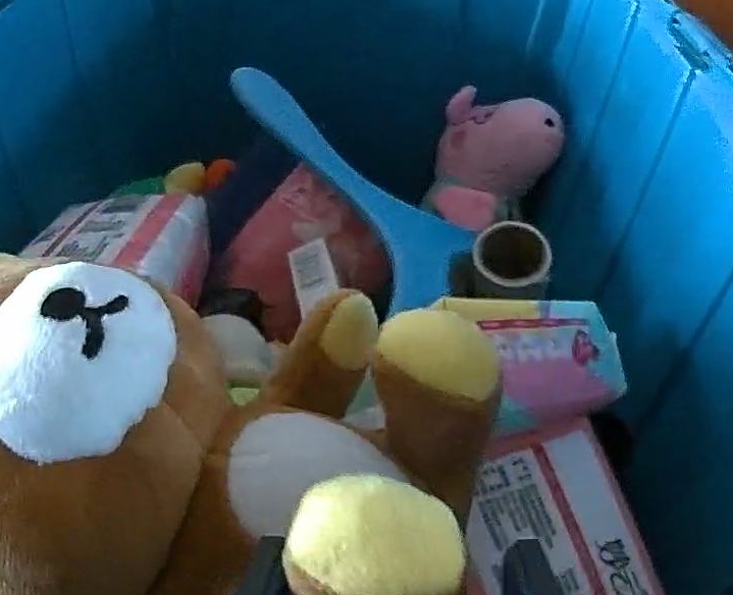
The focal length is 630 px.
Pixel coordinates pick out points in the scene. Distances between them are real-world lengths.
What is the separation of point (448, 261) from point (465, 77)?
0.232 meters

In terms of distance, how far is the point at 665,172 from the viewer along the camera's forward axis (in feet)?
0.918

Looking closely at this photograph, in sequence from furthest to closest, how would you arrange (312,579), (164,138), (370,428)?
(164,138) → (370,428) → (312,579)

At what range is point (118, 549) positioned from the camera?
0.110 metres

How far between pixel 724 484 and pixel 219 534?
17.6 centimetres

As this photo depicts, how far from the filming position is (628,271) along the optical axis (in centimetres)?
30.9

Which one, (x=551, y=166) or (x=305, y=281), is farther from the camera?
(x=551, y=166)

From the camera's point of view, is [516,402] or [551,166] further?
[551,166]

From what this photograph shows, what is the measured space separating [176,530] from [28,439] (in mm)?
38

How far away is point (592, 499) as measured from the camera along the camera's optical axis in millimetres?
197

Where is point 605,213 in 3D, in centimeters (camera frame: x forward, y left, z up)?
(35.3, -14.0, 5.3)

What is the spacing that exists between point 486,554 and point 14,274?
0.496 feet

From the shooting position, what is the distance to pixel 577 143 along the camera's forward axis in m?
0.419

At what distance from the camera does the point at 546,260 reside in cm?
34.7

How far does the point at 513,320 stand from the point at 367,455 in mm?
86

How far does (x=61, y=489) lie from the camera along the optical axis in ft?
0.348

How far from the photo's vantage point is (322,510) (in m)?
0.096

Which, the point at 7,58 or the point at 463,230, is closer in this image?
the point at 7,58

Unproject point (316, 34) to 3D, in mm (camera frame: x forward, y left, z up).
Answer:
(486, 43, 219)

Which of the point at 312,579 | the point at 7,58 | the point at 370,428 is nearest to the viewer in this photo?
the point at 312,579

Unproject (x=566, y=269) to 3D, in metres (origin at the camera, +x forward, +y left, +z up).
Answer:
(0.403, -0.132, 0.021)

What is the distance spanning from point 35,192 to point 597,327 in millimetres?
323

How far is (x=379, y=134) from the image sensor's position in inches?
21.14
